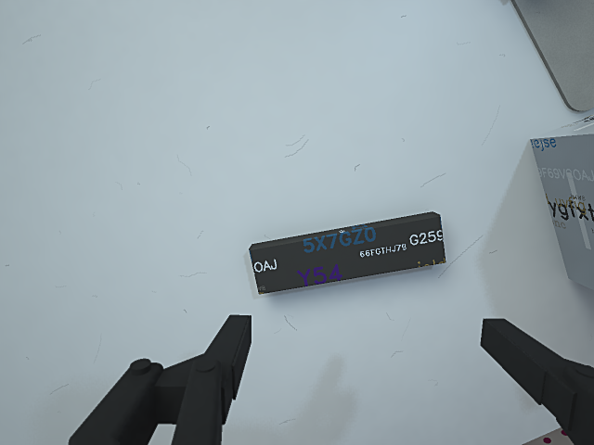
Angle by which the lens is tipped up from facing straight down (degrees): 11°
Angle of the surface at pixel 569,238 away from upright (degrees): 0°
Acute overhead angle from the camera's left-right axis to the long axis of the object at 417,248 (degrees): 11°
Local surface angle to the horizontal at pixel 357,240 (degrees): 0°
